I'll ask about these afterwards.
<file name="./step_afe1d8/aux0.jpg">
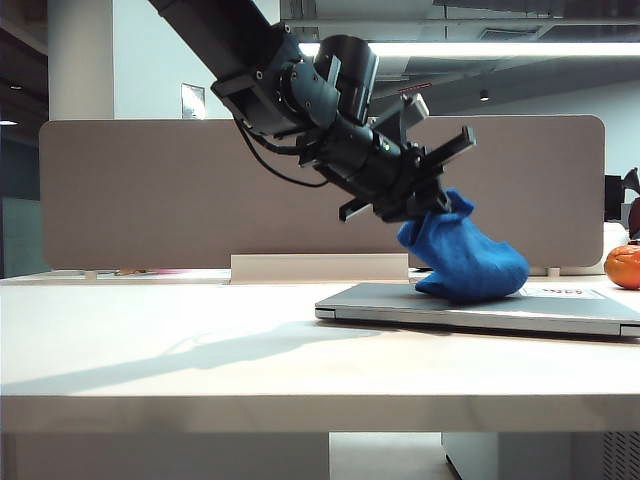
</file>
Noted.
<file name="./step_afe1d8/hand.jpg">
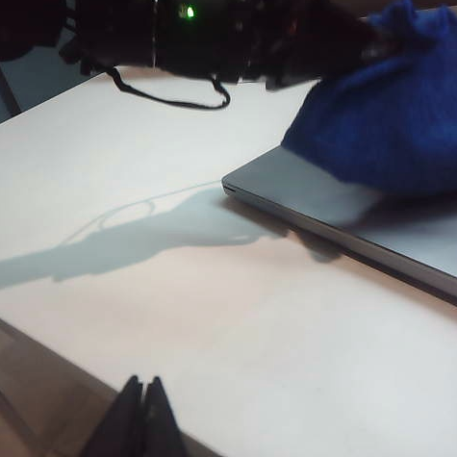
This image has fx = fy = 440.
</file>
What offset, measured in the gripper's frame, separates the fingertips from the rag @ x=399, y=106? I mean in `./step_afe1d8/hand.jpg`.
13.6 centimetres to the right, 0.2 centimetres up and 21.0 centimetres forward

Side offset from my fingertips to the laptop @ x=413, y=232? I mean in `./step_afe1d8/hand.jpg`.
15.6 centimetres to the right

